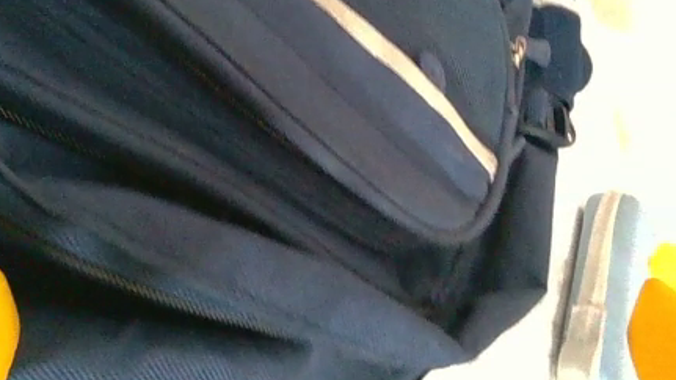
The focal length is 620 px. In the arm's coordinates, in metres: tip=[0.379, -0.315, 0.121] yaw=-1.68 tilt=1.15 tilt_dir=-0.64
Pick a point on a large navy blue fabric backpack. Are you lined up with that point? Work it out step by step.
Large navy blue fabric backpack: at (198, 27)
Where the gripper would land if it went straight down: (188, 315)
Error right in the picture ~ -0.001 m
Error up in the picture ~ 0.064 m
Picture right, in the arm's axes = (cos(yaw), sin(yaw)) = (cos(-1.68), sin(-1.68)) = (-0.109, -0.994)
Picture up, in the arm's axes = (-sin(yaw), cos(yaw)) = (0.994, -0.109)
Move = error right * picture right + error up * picture up = -0.001 * (-0.109, -0.994) + 0.064 * (0.994, -0.109) = (0.064, -0.006) m
Target = tip + move = (0.379, -0.315) + (0.064, -0.006) = (0.443, -0.321) m
Distance to move = sqrt(0.064**2 + (-0.006)**2) = 0.064 m
Lined up (within 0.02 m)? 0.064 >= 0.02, so no
